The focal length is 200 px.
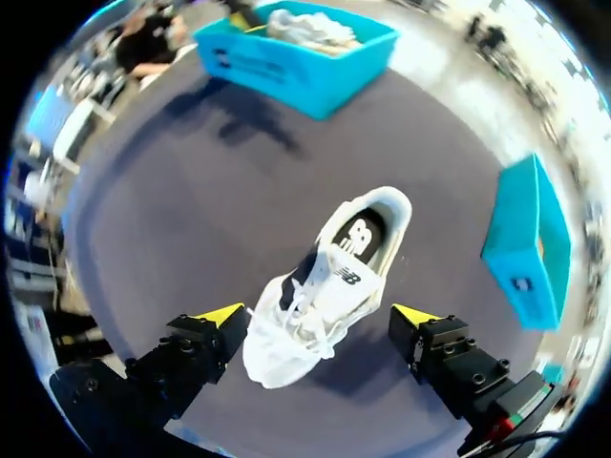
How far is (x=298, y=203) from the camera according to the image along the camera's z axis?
0.956ft

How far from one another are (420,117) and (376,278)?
0.401 m

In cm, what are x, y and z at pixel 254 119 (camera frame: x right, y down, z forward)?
(-11.8, -21.1, 31.2)

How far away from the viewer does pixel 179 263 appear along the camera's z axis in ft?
0.841

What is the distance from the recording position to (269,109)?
0.319 m

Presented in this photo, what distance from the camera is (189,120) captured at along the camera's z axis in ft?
0.990

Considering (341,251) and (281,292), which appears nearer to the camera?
(341,251)

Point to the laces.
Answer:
(295,315)

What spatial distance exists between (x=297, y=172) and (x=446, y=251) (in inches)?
11.35

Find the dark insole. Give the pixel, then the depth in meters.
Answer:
(360, 235), 0.253 meters

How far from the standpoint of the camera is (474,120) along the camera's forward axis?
39.7cm

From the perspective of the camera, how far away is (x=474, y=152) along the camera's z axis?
363 mm

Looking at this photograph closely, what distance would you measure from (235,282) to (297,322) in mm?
126

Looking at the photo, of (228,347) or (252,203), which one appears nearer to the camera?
(228,347)

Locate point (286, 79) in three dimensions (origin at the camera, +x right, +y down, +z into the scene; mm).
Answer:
(-53, -259, 259)

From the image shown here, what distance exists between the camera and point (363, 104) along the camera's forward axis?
0.343 m

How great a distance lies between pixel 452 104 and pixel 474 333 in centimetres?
59.4

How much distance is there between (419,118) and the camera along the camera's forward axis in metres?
0.355

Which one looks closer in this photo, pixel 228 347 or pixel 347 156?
pixel 228 347
